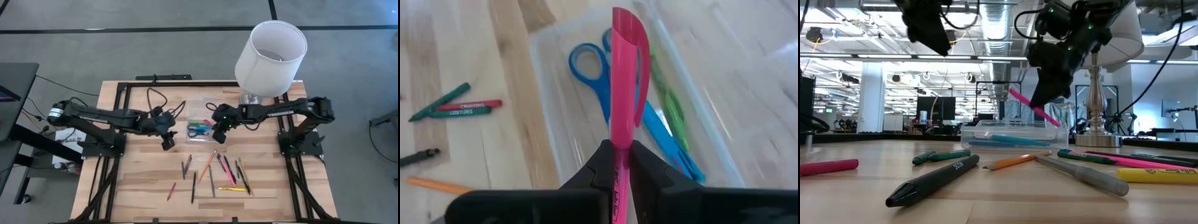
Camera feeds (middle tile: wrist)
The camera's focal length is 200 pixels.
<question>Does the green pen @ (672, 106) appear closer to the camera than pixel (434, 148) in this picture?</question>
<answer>yes</answer>
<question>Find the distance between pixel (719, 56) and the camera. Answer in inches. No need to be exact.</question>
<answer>approx. 8 inches</answer>
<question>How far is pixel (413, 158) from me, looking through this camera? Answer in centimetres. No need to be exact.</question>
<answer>approx. 23 centimetres</answer>
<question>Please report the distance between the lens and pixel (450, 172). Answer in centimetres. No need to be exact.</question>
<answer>approx. 22 centimetres</answer>
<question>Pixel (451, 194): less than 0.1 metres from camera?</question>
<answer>no</answer>
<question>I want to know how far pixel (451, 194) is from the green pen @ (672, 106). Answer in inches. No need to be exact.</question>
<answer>approx. 10 inches</answer>
